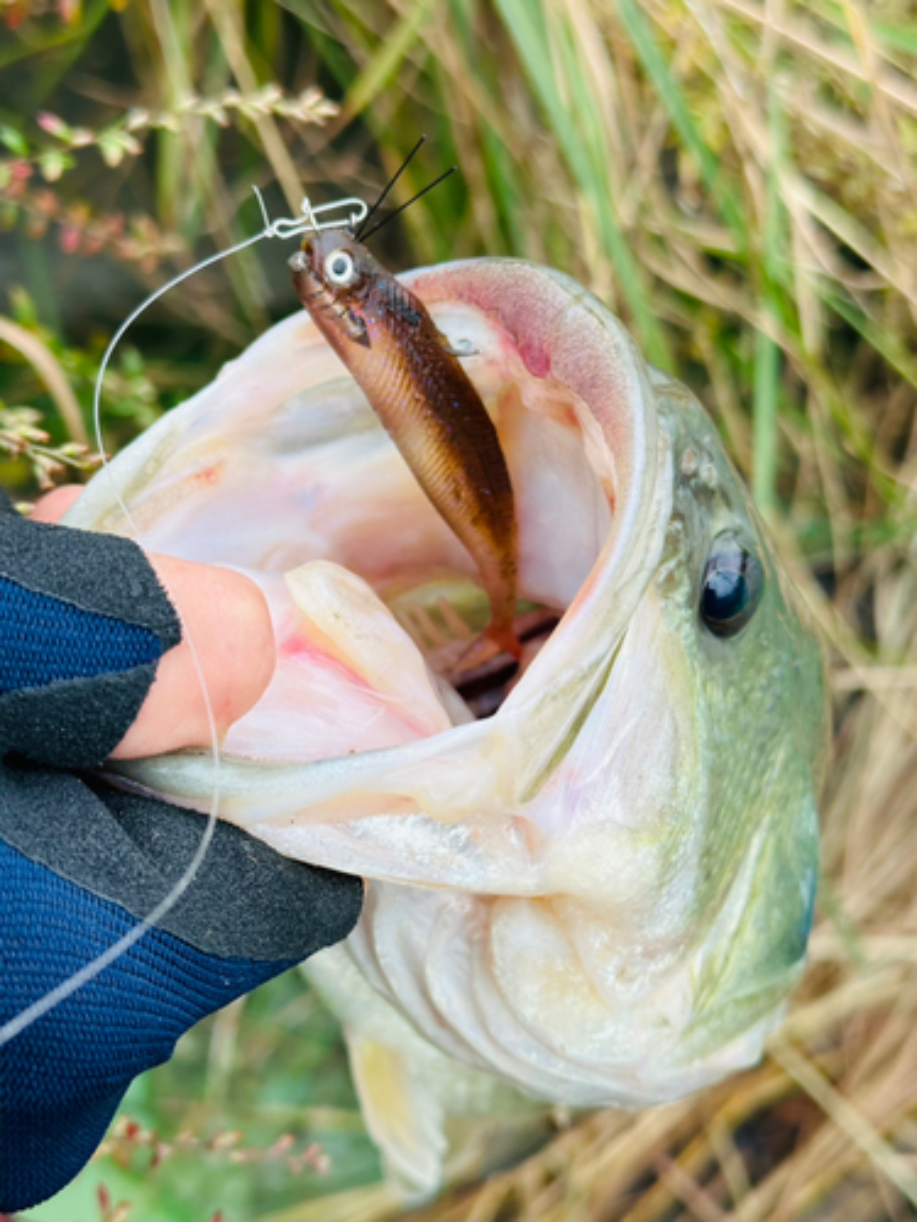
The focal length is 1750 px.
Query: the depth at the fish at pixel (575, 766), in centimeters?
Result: Roughly 19.9 cm.
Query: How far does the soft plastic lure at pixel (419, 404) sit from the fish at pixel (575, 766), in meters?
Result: About 0.045 m, straight-line.
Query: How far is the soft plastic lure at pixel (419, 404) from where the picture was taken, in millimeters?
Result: It's roughly 199 mm from the lens.
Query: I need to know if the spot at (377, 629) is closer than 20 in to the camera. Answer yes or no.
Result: yes
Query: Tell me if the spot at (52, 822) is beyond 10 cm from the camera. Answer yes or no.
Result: yes
